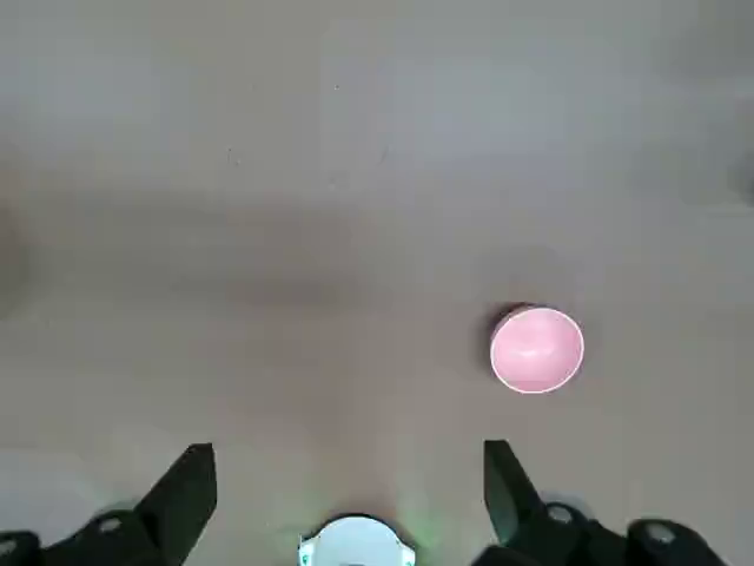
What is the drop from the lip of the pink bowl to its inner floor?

0.03 m.

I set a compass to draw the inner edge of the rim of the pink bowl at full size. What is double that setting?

0.12 m.

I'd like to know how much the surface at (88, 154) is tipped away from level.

0°.

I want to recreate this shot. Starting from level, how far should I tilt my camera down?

74°.

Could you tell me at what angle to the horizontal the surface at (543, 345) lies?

12°.

